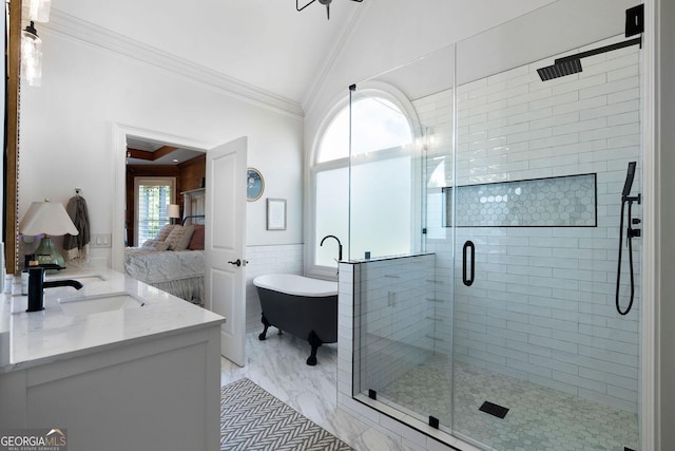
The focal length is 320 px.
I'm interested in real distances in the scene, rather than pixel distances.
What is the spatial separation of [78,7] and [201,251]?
2956 millimetres

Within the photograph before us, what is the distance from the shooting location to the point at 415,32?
3.21 meters

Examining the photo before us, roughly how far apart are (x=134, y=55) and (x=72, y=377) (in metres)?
3.13

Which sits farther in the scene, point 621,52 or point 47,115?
point 47,115

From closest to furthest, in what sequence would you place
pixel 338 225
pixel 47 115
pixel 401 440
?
pixel 401 440
pixel 47 115
pixel 338 225

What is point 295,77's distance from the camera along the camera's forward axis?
4.06m

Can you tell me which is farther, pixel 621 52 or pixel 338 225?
pixel 338 225

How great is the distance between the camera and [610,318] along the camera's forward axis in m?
2.11

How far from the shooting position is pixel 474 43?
2656mm

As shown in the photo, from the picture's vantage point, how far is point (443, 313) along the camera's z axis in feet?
8.63

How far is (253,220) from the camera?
391cm

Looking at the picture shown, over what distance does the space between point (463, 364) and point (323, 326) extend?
1.24 meters

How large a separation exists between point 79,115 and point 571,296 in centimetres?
416

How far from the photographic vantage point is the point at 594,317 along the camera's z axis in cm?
219

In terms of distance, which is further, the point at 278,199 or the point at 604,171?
the point at 278,199

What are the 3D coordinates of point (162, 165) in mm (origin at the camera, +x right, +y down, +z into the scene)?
(-4368, -1505, 7895)

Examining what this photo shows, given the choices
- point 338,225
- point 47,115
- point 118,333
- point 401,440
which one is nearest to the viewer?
point 118,333

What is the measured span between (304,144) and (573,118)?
311cm

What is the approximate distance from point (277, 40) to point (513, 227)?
315 cm

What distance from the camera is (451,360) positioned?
7.58 feet

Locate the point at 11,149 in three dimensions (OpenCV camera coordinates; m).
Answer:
(-1.71, -0.40, 1.66)

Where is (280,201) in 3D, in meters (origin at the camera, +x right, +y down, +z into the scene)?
(-0.76, -0.32, 4.18)

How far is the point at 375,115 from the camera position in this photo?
10.8 ft
